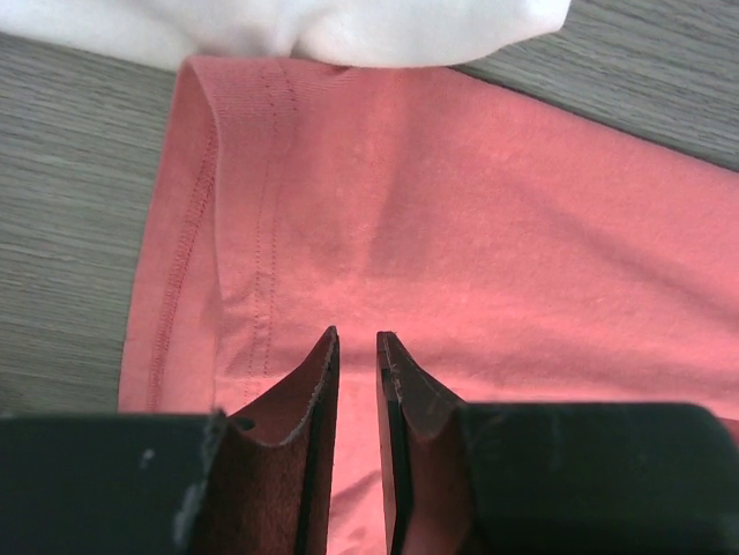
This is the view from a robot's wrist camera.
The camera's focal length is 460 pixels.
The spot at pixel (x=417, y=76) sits 147 mm from the camera.
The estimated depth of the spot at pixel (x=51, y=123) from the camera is 151 mm.
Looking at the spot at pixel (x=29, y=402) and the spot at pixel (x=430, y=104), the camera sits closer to the spot at pixel (x=430, y=104).
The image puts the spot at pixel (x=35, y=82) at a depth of 144 mm.
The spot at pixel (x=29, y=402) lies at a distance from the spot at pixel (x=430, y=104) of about 225 mm.
